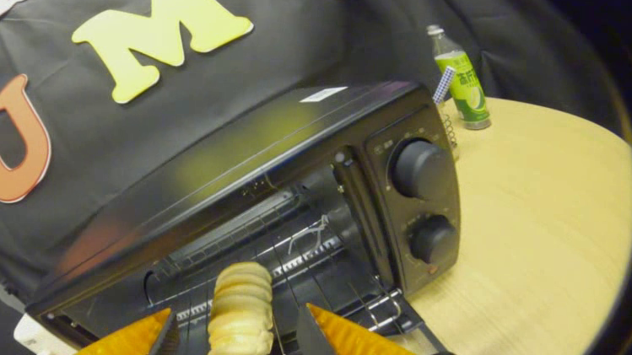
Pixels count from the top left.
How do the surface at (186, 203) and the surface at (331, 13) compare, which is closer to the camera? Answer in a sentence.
Of the two, the surface at (186, 203) and the surface at (331, 13), the one nearest the camera is the surface at (186, 203).
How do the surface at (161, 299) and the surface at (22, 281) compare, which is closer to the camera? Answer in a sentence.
Of the two, the surface at (161, 299) and the surface at (22, 281), the one nearest the camera is the surface at (161, 299).
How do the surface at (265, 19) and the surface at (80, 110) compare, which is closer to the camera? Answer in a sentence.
Of the two, the surface at (265, 19) and the surface at (80, 110), the one nearest the camera is the surface at (80, 110).
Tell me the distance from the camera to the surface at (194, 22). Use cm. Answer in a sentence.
The camera is separated from the surface at (194, 22) by 46.5 cm.
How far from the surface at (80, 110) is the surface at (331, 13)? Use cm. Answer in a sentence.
The distance of the surface at (331, 13) from the surface at (80, 110) is about 60.4 cm.
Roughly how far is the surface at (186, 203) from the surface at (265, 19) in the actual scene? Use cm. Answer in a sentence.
As the crow flies, the surface at (186, 203) to the surface at (265, 19) is 55.5 cm.
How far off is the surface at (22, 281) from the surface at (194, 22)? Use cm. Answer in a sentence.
distance from the surface at (194, 22) to the surface at (22, 281) is roughly 88.2 cm
